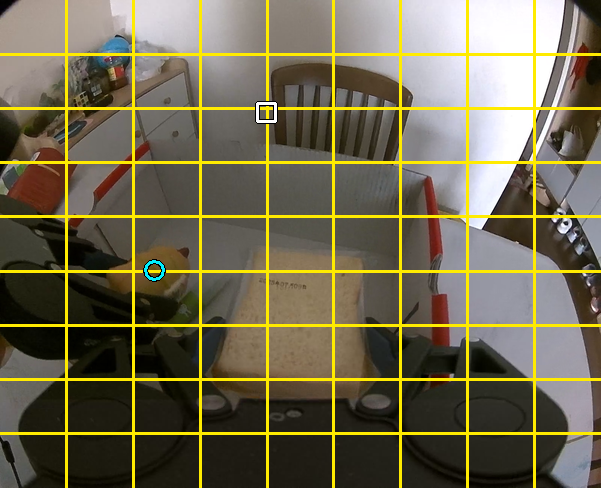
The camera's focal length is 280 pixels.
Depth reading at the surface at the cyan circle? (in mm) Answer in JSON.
{"estimate_mm": 184}

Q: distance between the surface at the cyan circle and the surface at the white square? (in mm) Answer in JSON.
{"estimate_mm": 909}

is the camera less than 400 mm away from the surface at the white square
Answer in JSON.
{"estimate": false}

